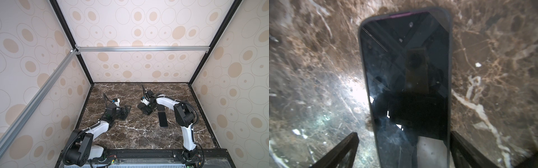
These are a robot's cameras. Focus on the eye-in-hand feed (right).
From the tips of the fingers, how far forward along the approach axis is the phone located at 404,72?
About 2.2 cm
